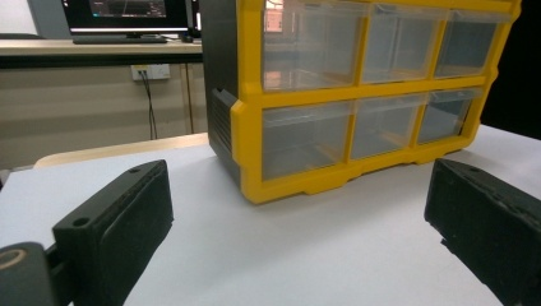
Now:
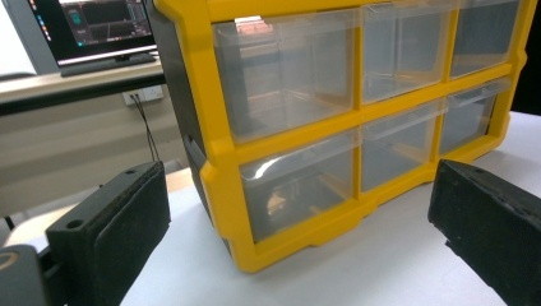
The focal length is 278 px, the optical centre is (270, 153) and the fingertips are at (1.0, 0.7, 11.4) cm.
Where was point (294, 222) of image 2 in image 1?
[292, 172]
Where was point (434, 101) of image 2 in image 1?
[419, 93]
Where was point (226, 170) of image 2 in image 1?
[253, 108]
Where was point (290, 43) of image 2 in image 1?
[312, 24]
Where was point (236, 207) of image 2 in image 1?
[254, 141]
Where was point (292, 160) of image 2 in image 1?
[301, 114]
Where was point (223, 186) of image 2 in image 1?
[249, 120]
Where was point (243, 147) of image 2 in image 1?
[267, 94]
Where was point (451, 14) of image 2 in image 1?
[439, 23]
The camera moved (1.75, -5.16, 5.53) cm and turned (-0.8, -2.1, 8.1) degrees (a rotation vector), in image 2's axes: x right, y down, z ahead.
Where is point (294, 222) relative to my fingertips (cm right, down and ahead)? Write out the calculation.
Same point in image 1: (292, 172)
Lens distortion: small
Without the rotation = (292, 172) rotated by (0.8, 2.1, -8.1) degrees = (304, 164)
Disparity in y = 164 - 222 = -58 px
Pixels from centre = 164 - 153 = 11 px
Depth = (focal length * move down - pixels from centre * move ahead) / disparity = (278 * (-5.16) - 11 * 5.53) / (-58) = (-1434.48 - 60.83) / (-58) = -1495.31 / (-58) = 25.8 cm
Right of the camera = (x - centre x) * depth / focal length = (294 - 270) * 25.8 / 278 = 2.2 cm
Down from the camera = (y - centre y) * depth / focal length = (222 - 153) * 25.8 / 278 = 6.4 cm
Offset = (right, down, depth) - fingertips = (2.2, 6.4, 25.8) - (1.0, 0.7, 11.4) = (1.2, 5.7, 14.4) cm
Between the fingers? no
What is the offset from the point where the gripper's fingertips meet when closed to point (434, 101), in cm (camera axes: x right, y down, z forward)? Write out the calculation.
Same point in image 1: (419, 93)
Lens distortion: small
Without the rotation = (419, 93) rotated by (0.8, 2.1, -8.1) degrees = (422, 66)
Disparity in y = 66 - 101 = -35 px
Pixels from centre = 66 - 153 = -87 px
Depth = (focal length * move down - pixels from centre * move ahead) / disparity = (278 * (-5.16) - (-87) * 5.53) / (-35) = (-1434.48 - (-481.11)) / (-35) = -953.37 / (-35) = 27.2 cm
Right of the camera = (x - centre x) * depth / focal length = (434 - 270) * 27.2 / 278 = 16.0 cm
Down from the camera = (y - centre y) * depth / focal length = (101 - 153) * 27.2 / 278 = -5.1 cm
Offset = (right, down, depth) - fingertips = (16.0, -5.1, 27.2) - (1.0, 0.7, 11.4) = (15.0, -5.8, 15.8) cm
Between the fingers? no
